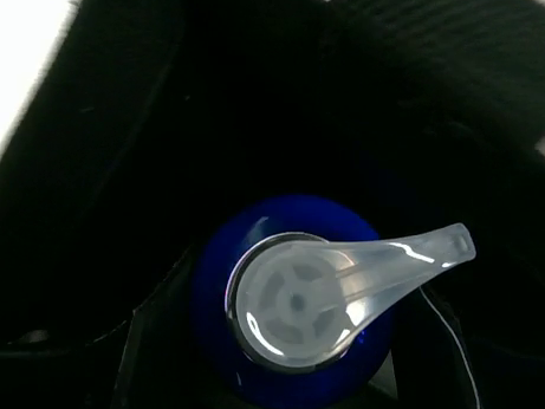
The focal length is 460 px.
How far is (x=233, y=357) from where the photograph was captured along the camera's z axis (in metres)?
0.117

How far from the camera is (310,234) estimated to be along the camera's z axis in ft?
0.399

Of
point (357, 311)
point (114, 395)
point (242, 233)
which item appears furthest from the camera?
point (242, 233)

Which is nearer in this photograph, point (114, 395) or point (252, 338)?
point (114, 395)

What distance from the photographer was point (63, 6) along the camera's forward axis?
418 millimetres

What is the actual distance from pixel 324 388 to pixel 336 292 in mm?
31

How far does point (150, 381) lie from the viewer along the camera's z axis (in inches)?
3.51

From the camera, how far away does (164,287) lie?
10.3cm

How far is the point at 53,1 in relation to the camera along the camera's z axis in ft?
1.376

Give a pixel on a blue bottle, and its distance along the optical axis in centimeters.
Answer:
(292, 312), 10.3 centimeters

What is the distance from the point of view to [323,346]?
3.89 inches

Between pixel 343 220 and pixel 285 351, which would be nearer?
pixel 285 351

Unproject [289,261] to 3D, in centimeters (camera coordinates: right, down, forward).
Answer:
(0.4, 1.3, 10.6)

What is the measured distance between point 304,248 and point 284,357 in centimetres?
2.4

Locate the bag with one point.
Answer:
[160, 141]

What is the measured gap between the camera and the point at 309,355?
0.326ft

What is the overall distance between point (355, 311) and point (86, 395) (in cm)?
5.5

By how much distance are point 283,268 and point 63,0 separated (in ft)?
1.366

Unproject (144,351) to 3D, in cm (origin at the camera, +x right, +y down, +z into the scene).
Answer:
(-2.3, 2.6, 8.5)
